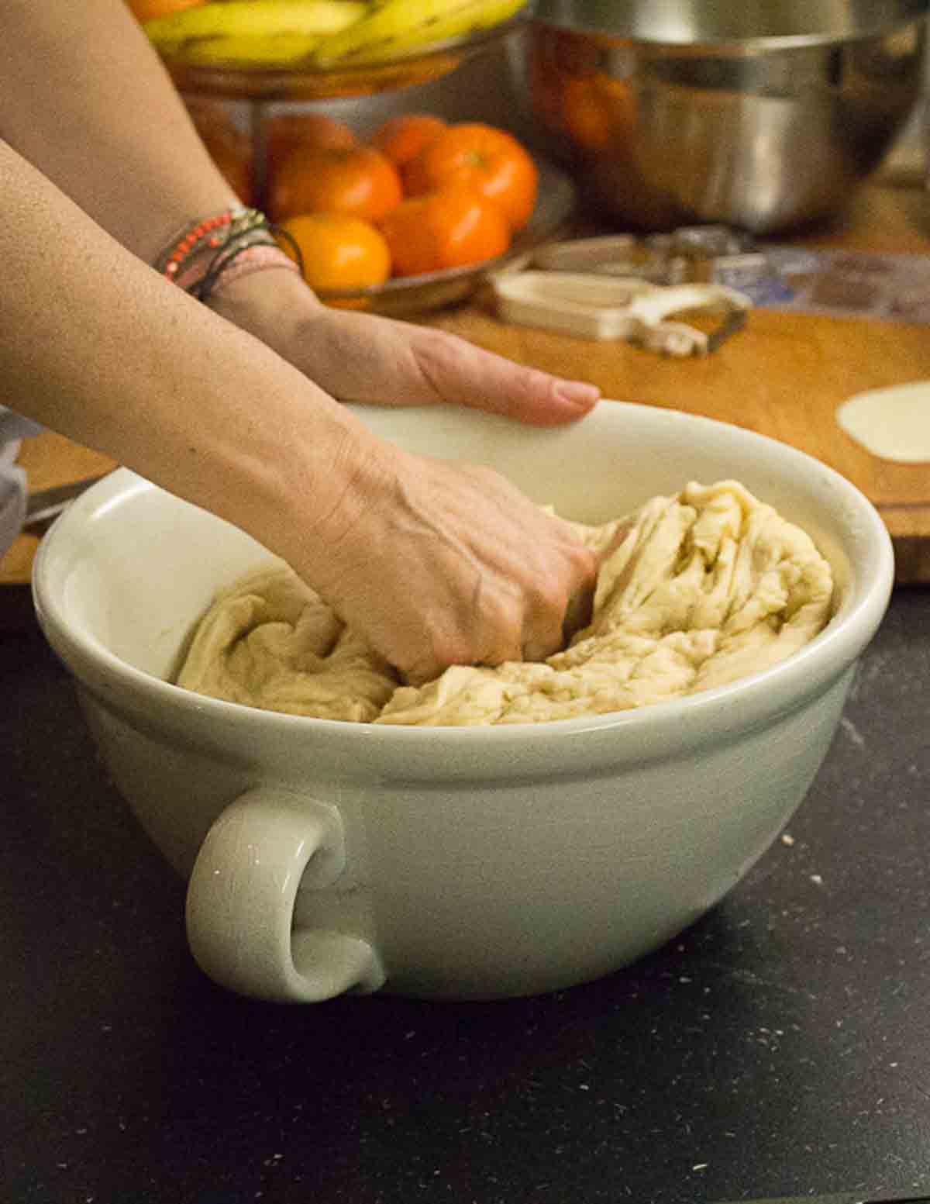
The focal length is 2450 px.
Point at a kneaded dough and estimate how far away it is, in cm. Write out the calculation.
Location: (625, 659)
Edges: (182, 683), (831, 581)
Size in pixels = √((831 − 182)² + (683 − 581)²) = 657 px
Actual size ≈ 26.0 cm
Distance = focal length × actual size / size in pixels = 2450 × 26.0 / 657 = 97.0 cm
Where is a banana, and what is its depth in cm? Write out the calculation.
Location: (249, 50)
Edges: (167, 52), (319, 43)
Size in pixels = √((319 − 167)² + (52 − 43)²) = 152 px
Actual size ≈ 8.5 cm
Distance = focal length × actual size / size in pixels = 2450 × 8.5 / 152 = 137.0 cm
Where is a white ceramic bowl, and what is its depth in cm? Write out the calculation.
Location: (455, 799)
Edges: (118, 775), (840, 703)
Size in pixels = √((840 − 118)² + (775 − 703)²) = 726 px
Actual size ≈ 26.1 cm
Distance = focal length × actual size / size in pixels = 2450 × 26.1 / 726 = 88.1 cm
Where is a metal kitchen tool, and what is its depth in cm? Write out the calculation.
Location: (618, 309)
Edges: (496, 295), (744, 322)
Size in pixels = √((744 − 496)² + (322 − 295)²) = 249 px
Actual size ≈ 14.4 cm
Distance = focal length × actual size / size in pixels = 2450 × 14.4 / 249 = 141.7 cm
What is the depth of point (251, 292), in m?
1.101
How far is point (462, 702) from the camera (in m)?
0.927
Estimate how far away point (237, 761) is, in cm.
86.7
